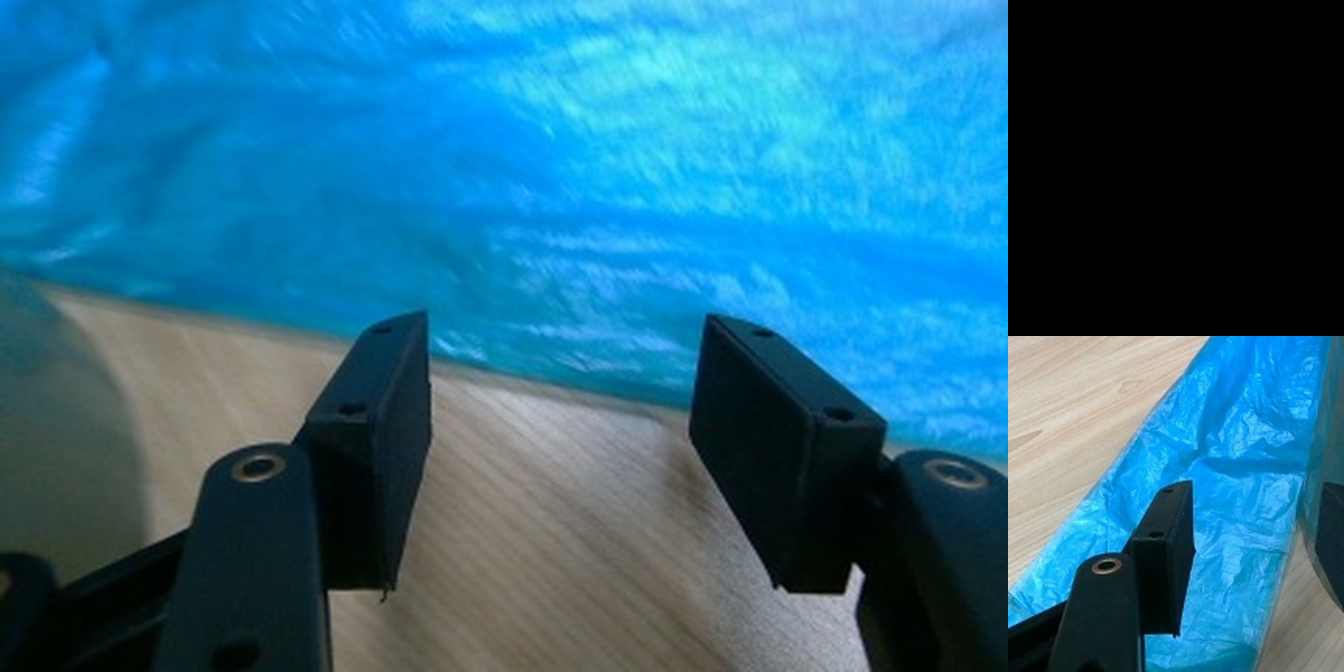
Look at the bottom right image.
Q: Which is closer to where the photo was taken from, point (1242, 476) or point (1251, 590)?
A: Point (1251, 590).
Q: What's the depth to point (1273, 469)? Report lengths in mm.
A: Around 211 mm.
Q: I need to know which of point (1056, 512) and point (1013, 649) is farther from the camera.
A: Point (1056, 512).
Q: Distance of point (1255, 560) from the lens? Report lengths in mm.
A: Around 179 mm.
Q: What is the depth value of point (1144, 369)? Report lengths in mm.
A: Around 281 mm.
